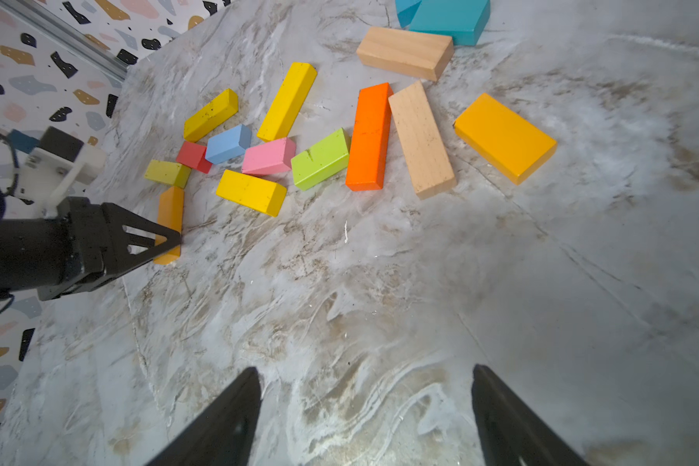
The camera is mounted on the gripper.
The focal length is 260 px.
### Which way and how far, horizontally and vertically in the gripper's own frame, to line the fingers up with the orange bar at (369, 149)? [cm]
Left: 0.1 cm and up: 4.8 cm.

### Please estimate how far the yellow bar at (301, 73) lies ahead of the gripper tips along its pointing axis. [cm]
Approx. 26.2 cm.

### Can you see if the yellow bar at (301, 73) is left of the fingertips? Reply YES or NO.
YES.

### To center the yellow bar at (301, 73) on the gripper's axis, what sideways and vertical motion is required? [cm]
Left: 7.4 cm and up: 10.4 cm.

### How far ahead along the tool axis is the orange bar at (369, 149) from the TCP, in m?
Approx. 0.159 m.

